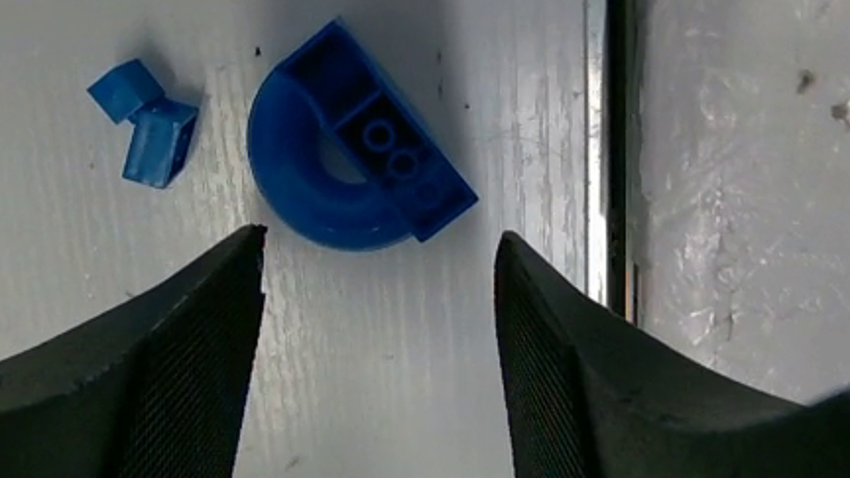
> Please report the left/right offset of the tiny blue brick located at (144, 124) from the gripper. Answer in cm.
Left: 5.0 centimeters.
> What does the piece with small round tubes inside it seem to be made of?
It seems to be made of plastic.
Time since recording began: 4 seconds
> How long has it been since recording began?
It has been 4 seconds since recording began.
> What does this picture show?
A gripper's two dark fingers reach toward a curved blue piece, a long hollow blue brick and two small blue blocks on a pale surface.
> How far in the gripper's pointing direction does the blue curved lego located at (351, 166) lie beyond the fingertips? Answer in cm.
2.2 centimeters.
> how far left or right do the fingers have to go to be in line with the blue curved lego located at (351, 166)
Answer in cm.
Left: 0.6 centimeters.
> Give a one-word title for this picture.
Bricks
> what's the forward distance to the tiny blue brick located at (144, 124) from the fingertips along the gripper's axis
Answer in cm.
2.6 centimeters.
